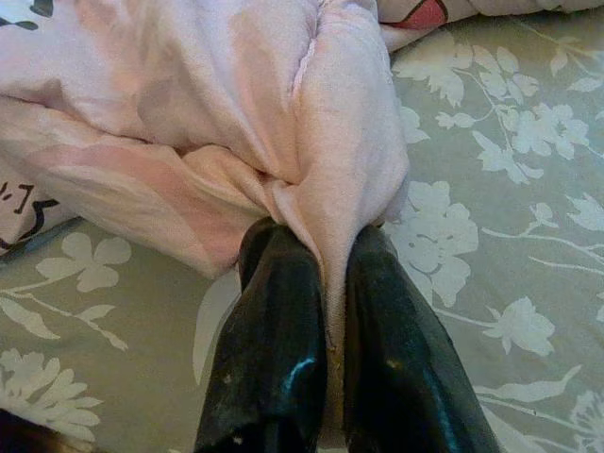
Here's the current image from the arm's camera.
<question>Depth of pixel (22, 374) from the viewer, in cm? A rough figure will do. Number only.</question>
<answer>20</answer>
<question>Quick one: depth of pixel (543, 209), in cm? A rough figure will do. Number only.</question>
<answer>27</answer>
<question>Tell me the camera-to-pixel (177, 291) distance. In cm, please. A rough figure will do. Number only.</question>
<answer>20</answer>
